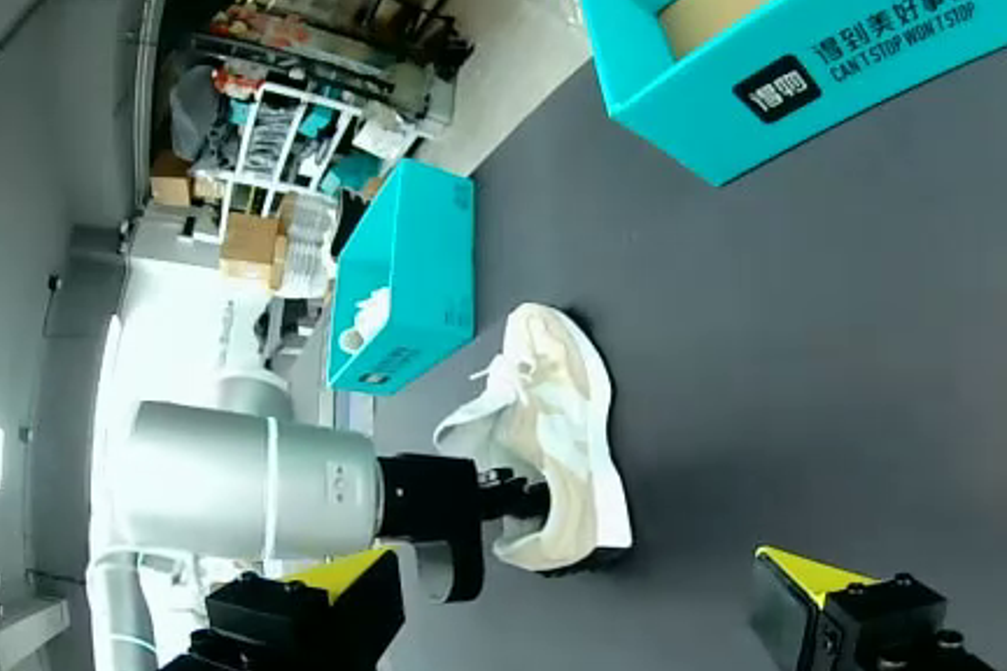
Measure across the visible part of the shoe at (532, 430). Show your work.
True size ≈ 21.1 cm
Edges: (496, 357), (594, 553)
Size in pixels = √((594 - 496)² + (553 - 357)²) = 219 px
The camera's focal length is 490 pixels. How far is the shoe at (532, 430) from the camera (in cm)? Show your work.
Distance from the camera = focal length × true size / size in pixels = 490 × 21.1 / 219 = 47.2 cm
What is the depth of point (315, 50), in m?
2.404
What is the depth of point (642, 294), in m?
0.474
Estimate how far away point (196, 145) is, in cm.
248.1
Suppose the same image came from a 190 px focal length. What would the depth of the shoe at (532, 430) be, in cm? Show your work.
Distance from the camera = focal length × true size / size in pixels = 190 × 21.1 / 219 = 18.3 cm
